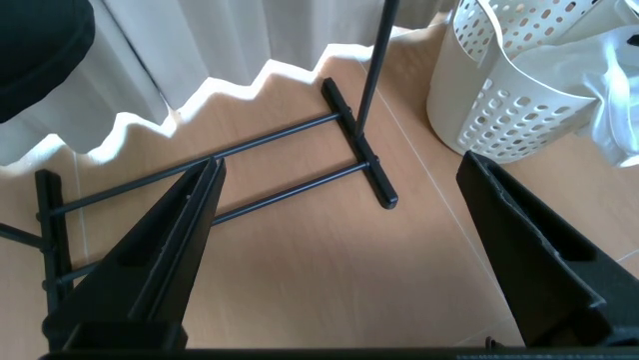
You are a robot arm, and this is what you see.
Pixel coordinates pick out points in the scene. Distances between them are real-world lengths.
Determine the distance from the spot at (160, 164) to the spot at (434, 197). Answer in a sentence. It's about 700 mm.
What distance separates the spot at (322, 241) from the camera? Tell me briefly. Roughly 759 mm.
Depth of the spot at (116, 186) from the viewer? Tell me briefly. Depth: 785 mm.
